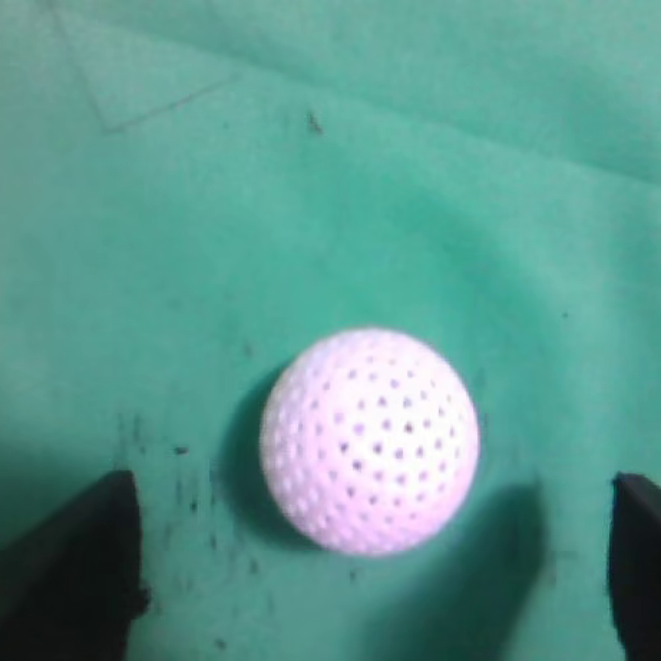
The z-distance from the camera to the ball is 0.118 meters.
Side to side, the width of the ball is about 0.040 meters.
